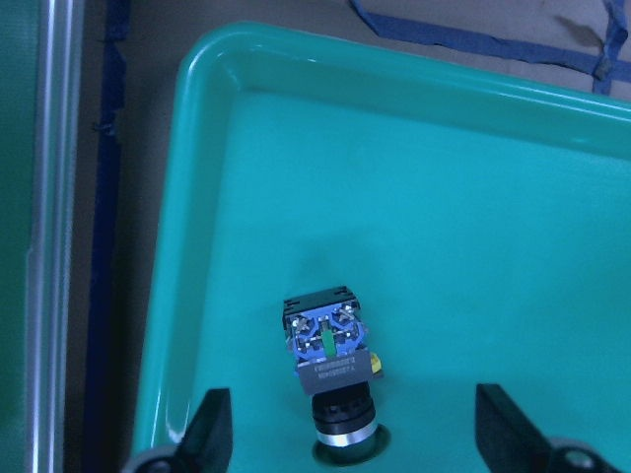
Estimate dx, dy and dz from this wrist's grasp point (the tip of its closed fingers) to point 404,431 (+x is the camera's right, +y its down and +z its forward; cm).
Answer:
(3.5, 4.7, 8.6)

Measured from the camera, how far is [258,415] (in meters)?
0.235

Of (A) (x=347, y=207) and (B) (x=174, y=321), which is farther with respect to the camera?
(A) (x=347, y=207)

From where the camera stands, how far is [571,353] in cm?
25.2

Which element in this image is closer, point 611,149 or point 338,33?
point 338,33

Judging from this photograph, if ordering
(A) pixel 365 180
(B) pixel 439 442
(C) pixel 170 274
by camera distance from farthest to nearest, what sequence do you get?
(B) pixel 439 442 > (A) pixel 365 180 > (C) pixel 170 274

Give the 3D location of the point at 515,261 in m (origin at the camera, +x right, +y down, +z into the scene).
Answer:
(0.104, 0.013, 0.241)

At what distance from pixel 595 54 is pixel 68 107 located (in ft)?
0.795

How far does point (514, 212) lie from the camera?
0.237m

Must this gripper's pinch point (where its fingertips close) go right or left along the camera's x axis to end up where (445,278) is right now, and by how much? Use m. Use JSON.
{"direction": "right", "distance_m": 0.054}

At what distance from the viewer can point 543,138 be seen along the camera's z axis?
232 millimetres

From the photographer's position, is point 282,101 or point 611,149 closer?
point 282,101

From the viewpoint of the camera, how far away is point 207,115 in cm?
19.5

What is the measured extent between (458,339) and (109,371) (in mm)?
177

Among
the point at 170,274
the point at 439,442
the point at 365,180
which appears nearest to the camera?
the point at 170,274

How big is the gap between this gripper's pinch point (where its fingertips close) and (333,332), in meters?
0.044

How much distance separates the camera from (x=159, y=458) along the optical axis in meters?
0.113

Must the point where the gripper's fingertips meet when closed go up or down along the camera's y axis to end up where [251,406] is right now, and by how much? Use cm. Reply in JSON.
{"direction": "down", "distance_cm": 2.9}

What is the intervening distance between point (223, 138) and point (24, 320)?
0.108 m

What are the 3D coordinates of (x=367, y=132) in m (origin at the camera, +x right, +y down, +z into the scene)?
(0.024, -0.050, 0.222)

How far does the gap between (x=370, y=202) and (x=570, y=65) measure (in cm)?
12.3

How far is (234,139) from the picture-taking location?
8.41 inches

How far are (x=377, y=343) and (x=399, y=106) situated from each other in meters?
0.119

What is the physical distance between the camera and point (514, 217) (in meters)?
0.238

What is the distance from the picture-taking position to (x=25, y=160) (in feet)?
0.467

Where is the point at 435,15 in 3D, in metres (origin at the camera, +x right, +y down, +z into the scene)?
(0.056, -0.106, 0.219)

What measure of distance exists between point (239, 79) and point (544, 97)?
14.0 centimetres
